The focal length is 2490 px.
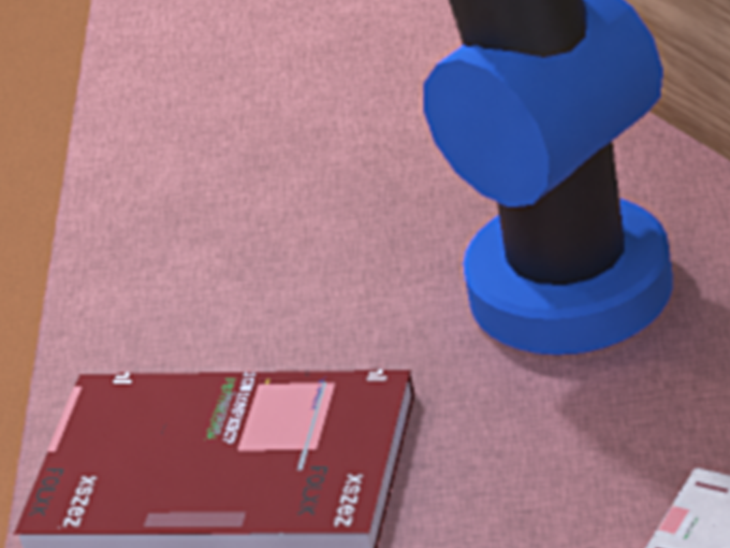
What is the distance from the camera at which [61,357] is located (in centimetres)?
156.0

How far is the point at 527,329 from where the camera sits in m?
1.474

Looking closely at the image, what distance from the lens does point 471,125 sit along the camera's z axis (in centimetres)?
141.8

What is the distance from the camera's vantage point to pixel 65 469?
144.2 centimetres
